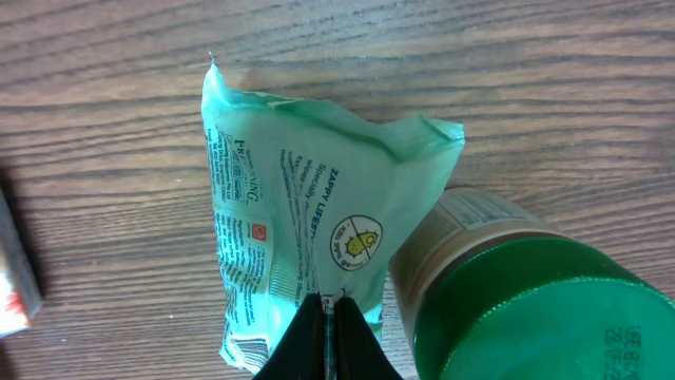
Is the spot at pixel (x=68, y=357) nearer the camera than the spot at pixel (x=600, y=156), or is it the reverse?
=> the spot at pixel (x=600, y=156)
Depth comparison between the spot at pixel (x=474, y=339) and the spot at pixel (x=140, y=295): which is farther?
=> the spot at pixel (x=140, y=295)
I want to know how far the spot at pixel (x=113, y=314) is from the camera. Give it in centimetres. Round it. Say it as you would aloud.
=> seventeen centimetres
I want to know how far the spot at pixel (x=591, y=201) is from the camera. Give it in centimetres. Round it. Say it as you would aloud.
=> sixteen centimetres
Estimate how far from the lens the spot at pixel (x=512, y=83) is. Give it in centimetres. Round it. Say it as you would aloud.
=> fourteen centimetres
What's the 3D distance the spot at pixel (x=591, y=201) to the spot at pixel (x=600, y=156) in centimetres? Round it. Say it as you would aloud.
=> two centimetres
